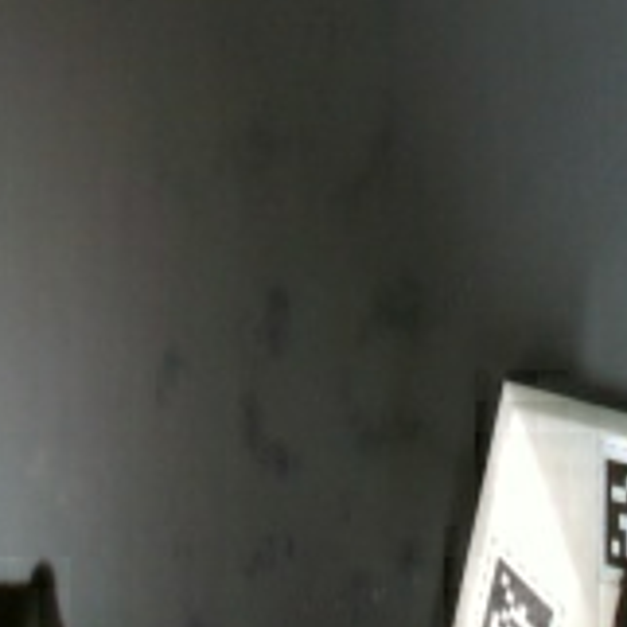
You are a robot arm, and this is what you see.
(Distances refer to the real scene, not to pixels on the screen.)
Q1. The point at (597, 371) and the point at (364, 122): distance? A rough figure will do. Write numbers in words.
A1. ninety-nine millimetres

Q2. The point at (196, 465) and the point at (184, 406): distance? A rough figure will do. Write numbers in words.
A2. fifteen millimetres

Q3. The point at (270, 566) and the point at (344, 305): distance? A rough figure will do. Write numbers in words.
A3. sixty-nine millimetres

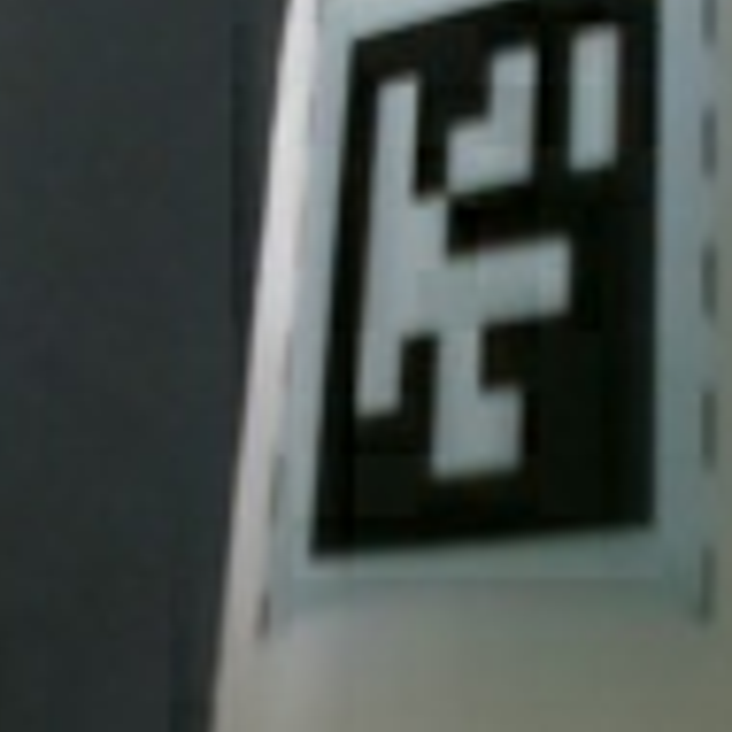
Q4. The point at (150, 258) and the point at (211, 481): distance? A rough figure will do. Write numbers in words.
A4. fifty-three millimetres

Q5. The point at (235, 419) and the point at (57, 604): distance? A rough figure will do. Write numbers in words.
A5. eighty-three millimetres

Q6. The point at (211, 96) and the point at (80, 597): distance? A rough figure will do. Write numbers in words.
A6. one hundred thirty-six millimetres

